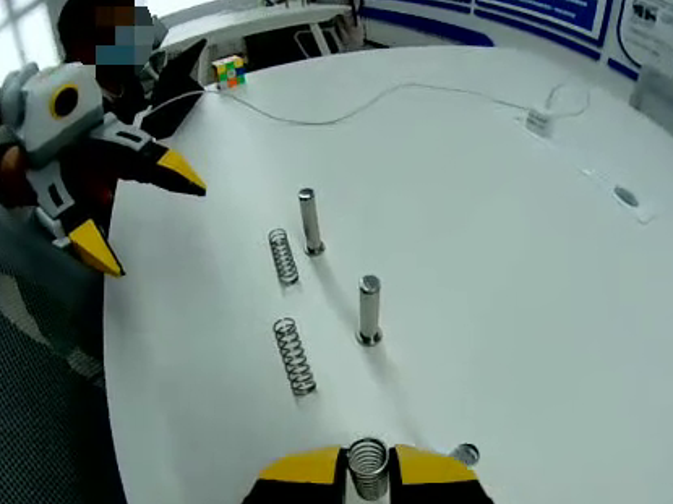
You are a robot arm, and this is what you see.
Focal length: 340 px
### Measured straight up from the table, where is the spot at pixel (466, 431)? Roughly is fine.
0 cm

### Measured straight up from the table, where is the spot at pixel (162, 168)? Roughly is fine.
9 cm

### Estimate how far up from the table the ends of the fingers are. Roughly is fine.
7 cm

